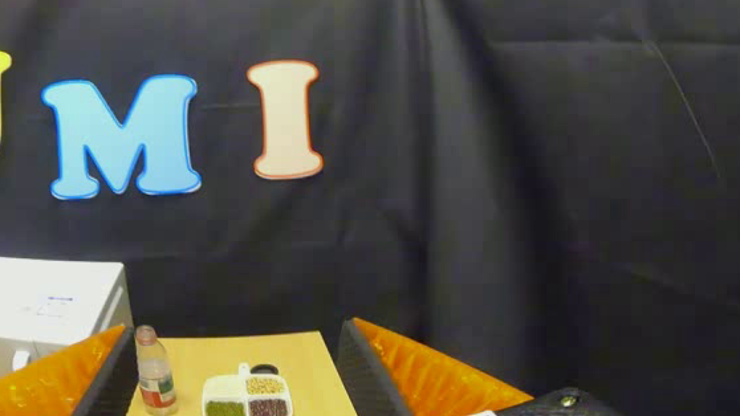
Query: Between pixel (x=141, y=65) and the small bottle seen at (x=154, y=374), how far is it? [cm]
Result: ~71.4 centimeters
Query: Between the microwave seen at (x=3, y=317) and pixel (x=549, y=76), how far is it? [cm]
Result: ~97.7 centimeters
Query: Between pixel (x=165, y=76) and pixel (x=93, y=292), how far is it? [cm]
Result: ~54.6 centimeters
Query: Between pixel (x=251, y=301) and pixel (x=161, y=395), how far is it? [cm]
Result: ~39.4 centimeters
